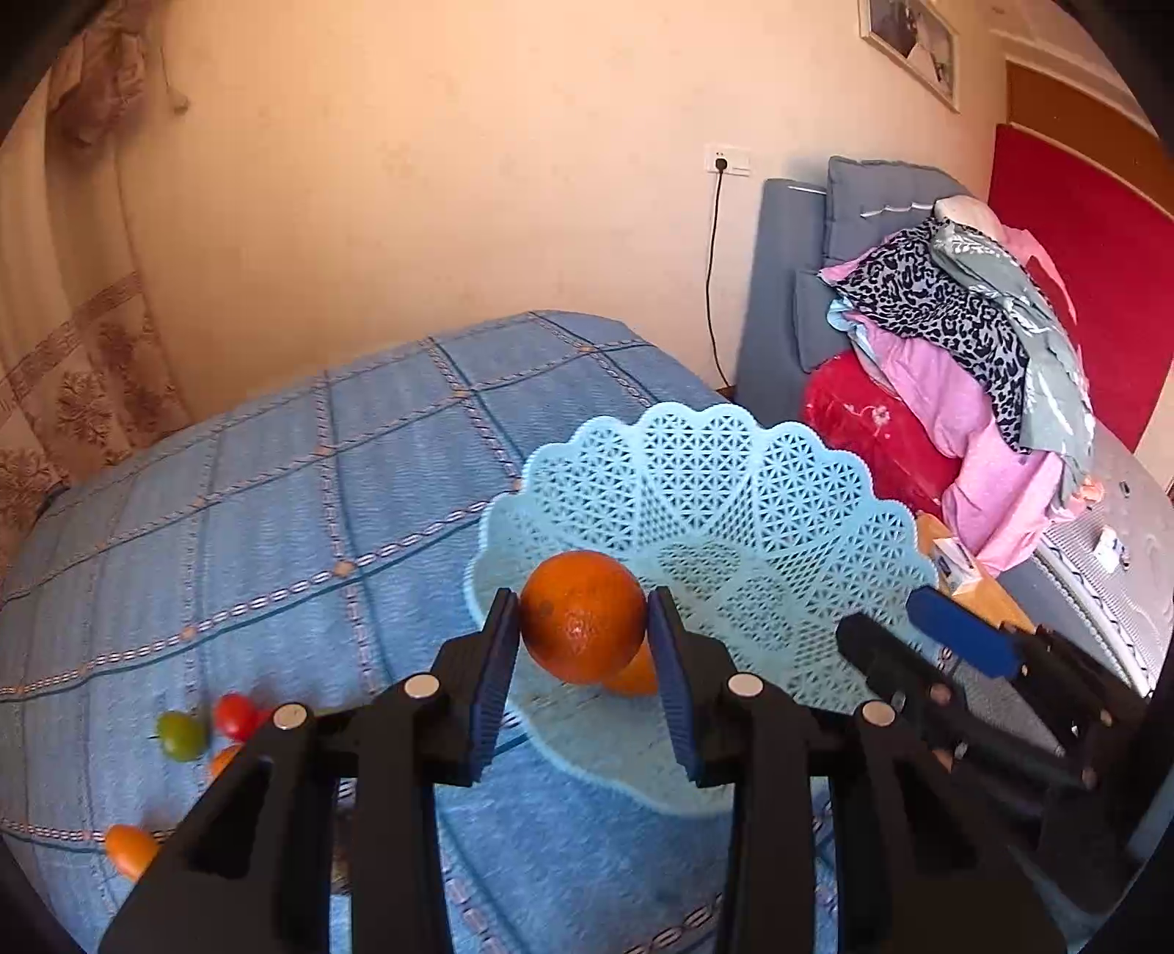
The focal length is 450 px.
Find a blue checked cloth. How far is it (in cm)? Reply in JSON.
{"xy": [291, 544], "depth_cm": 25.2}
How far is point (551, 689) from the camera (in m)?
0.171
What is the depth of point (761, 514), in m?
0.252
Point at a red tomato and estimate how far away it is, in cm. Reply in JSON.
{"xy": [234, 713], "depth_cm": 15.2}
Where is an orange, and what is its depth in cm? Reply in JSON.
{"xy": [585, 607], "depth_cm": 11.0}
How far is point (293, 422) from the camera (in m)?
0.354
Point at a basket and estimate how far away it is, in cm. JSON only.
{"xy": [768, 534], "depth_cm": 24.7}
